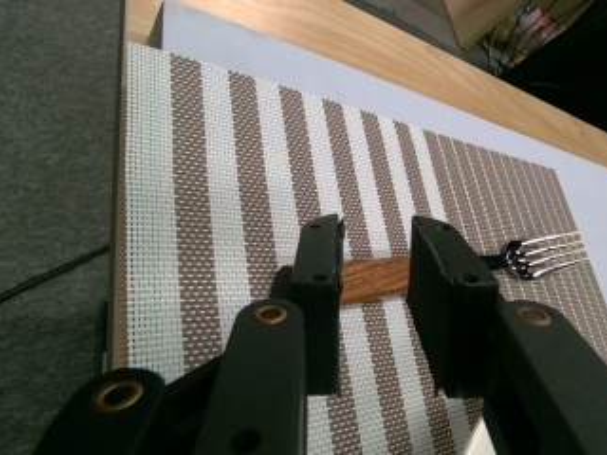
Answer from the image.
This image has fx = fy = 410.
- the fork located at (545, 254) distance from viewpoint: 24.1 cm
- viewer distance to the surface at (217, 27): 17.9 cm
- the surface at (541, 313) range from camera: 6.7 cm
- camera-nearest of the surface at (321, 289) and the surface at (363, 228): the surface at (321, 289)
- nearer of the surface at (274, 163) and the surface at (520, 268): the surface at (274, 163)
- the surface at (274, 254) distance from viewpoint: 15.1 cm
